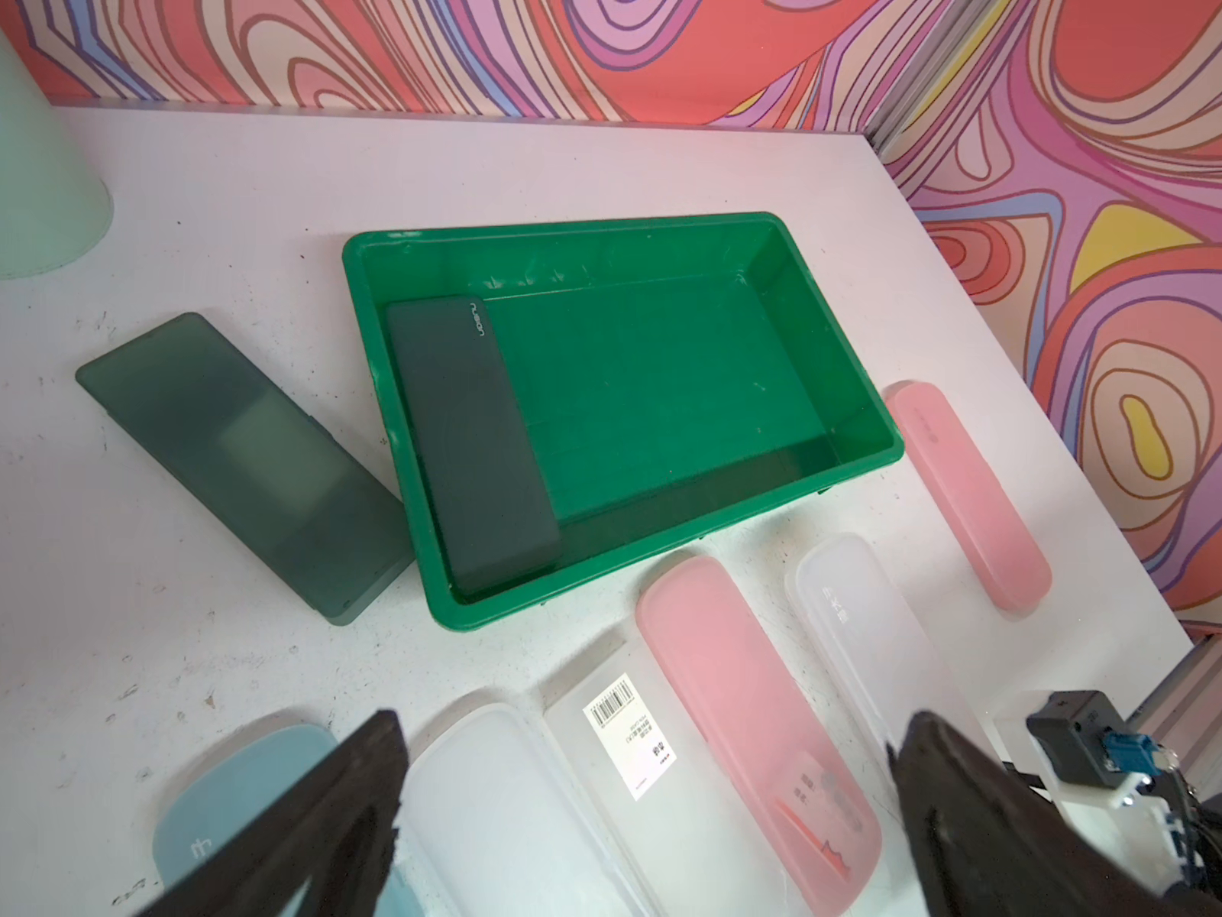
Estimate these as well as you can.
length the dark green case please about 19.9 centimetres
